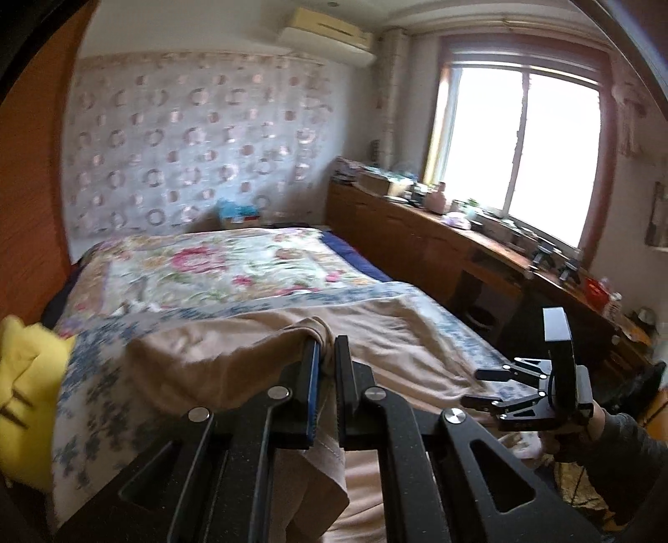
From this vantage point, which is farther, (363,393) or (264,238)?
(264,238)

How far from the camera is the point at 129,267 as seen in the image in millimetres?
883

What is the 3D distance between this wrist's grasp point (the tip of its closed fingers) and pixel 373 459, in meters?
0.171

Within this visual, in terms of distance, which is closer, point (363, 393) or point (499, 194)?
point (363, 393)

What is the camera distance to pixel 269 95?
1623 millimetres

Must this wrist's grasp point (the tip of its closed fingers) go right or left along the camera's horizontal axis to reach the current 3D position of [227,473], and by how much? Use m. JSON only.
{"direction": "left", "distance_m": 0.023}

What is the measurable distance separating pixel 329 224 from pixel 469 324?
4.961 feet

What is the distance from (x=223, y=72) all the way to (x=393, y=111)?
4.751 ft

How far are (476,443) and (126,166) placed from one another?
2171 millimetres

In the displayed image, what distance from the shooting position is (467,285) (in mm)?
1434

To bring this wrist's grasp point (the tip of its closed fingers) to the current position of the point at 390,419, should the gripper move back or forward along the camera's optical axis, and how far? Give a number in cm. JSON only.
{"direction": "back", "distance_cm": 6.8}

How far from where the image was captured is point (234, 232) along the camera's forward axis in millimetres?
1385

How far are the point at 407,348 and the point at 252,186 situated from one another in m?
1.973

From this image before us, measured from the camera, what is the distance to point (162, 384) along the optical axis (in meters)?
0.229

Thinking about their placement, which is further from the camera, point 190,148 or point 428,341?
point 190,148

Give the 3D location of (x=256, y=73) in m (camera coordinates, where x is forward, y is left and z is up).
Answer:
(1.471, 0.553, 1.613)

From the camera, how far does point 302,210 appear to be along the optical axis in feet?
7.488

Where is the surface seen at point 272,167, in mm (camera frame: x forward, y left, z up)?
(1964, 454, 941)

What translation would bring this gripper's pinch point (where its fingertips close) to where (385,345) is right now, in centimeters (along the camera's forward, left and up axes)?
(24.5, -8.8, -6.3)

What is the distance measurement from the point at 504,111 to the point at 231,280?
6.815 ft

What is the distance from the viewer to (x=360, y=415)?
0.231 feet

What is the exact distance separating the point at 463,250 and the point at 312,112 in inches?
64.57

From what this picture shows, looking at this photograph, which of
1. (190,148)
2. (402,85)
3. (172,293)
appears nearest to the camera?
(172,293)

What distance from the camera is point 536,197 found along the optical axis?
1236 millimetres

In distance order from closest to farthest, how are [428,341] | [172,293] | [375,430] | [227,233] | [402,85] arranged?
[375,430]
[428,341]
[172,293]
[227,233]
[402,85]

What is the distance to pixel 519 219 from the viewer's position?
4.495 ft

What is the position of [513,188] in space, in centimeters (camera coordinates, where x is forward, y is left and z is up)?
(134.6, -127.4, 63.2)
